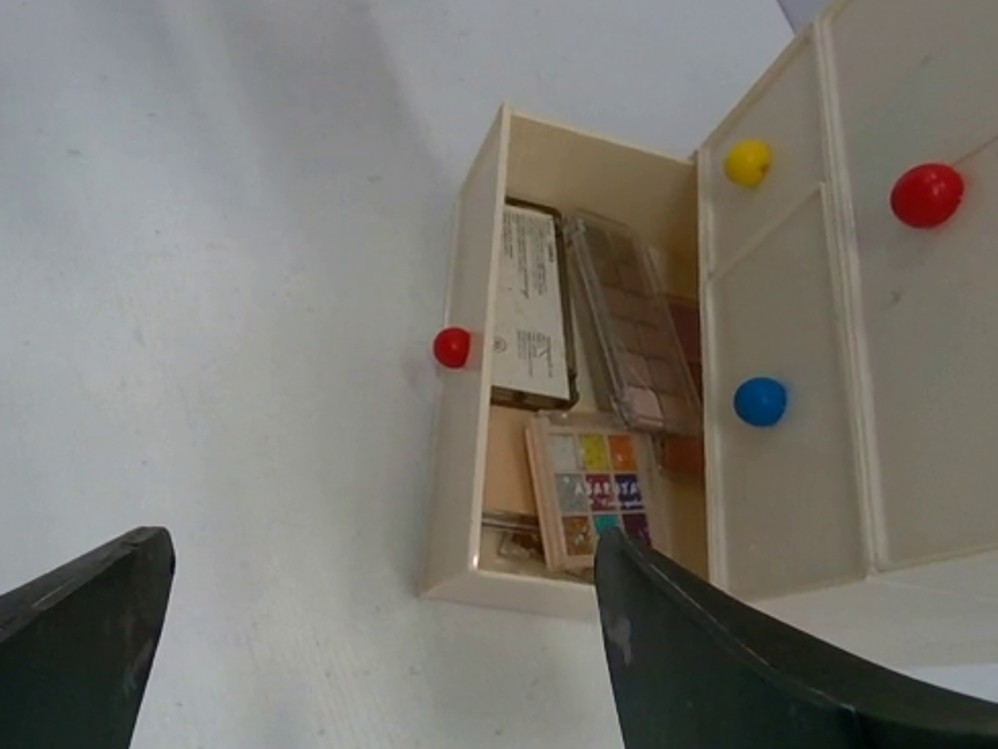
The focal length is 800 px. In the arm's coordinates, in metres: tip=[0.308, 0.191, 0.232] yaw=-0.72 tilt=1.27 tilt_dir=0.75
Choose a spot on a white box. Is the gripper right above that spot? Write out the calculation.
White box: pixel (529, 309)
Spot straight below the gripper: (251, 670)
Offset right in the image: about 0.118 m
Offset up in the image: about 0.174 m
Image right, in the arm's axes = (cos(yaw), sin(yaw)) = (cos(-0.72), sin(-0.72)) = (0.752, -0.659)
Image up, in the arm's axes = (-sin(yaw), cos(yaw)) = (0.659, 0.752)
Move = offset right * image right + offset up * image up = 0.118 * (0.752, -0.659) + 0.174 * (0.659, 0.752) = (0.203, 0.053) m
Target = tip + move = (0.308, 0.191) + (0.203, 0.053) = (0.511, 0.244) m
Distance to move = sqrt(0.203^2 + 0.053^2) = 0.210 m
Lined up (within 0.02 m)? 0.210 >= 0.02, so no
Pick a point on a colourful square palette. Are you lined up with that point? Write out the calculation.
Colourful square palette: pixel (592, 488)
Spot straight below the gripper: (251, 670)
Offset right in the image: about 0.144 m
Offset up in the image: about 0.082 m
Image right, in the arm's axes = (cos(yaw), sin(yaw)) = (cos(-0.72), sin(-0.72)) = (0.752, -0.659)
Image up, in the arm's axes = (-sin(yaw), cos(yaw)) = (0.659, 0.752)
Move = offset right * image right + offset up * image up = 0.144 * (0.752, -0.659) + 0.082 * (0.659, 0.752) = (0.162, -0.033) m
Target = tip + move = (0.308, 0.191) + (0.162, -0.033) = (0.470, 0.158) m
Distance to move = sqrt(0.162^2 + (-0.033)^2) = 0.165 m
Lined up (within 0.02 m)? 0.165 >= 0.02, so no
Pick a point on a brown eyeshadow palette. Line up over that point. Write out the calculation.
Brown eyeshadow palette: pixel (635, 325)
Spot straight below the gripper: (251, 670)
Offset right in the image: about 0.177 m
Offset up in the image: about 0.174 m
Image right, in the arm's axes = (cos(yaw), sin(yaw)) = (cos(-0.72), sin(-0.72)) = (0.752, -0.659)
Image up, in the arm's axes = (-sin(yaw), cos(yaw)) = (0.659, 0.752)
Move = offset right * image right + offset up * image up = 0.177 * (0.752, -0.659) + 0.174 * (0.659, 0.752) = (0.248, 0.014) m
Target = tip + move = (0.308, 0.191) + (0.248, 0.014) = (0.556, 0.205) m
Distance to move = sqrt(0.248^2 + 0.014^2) = 0.248 m
Lined up already (within 0.02 m)? 0.248 >= 0.02, so no
